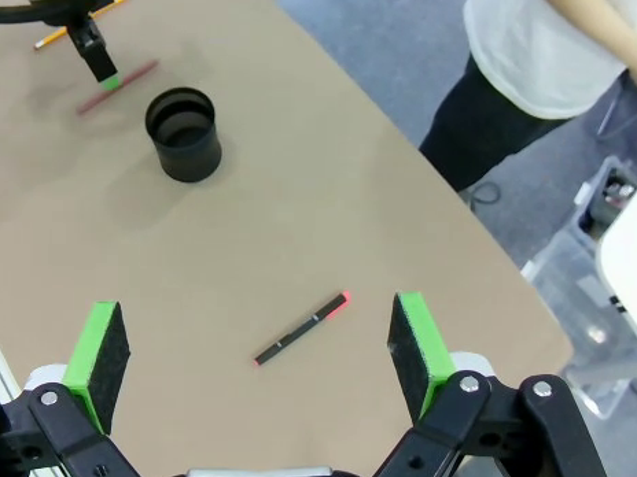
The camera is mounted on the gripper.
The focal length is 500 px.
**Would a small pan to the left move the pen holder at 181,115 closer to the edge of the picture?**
No

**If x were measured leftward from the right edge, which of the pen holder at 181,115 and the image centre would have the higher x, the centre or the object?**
The object

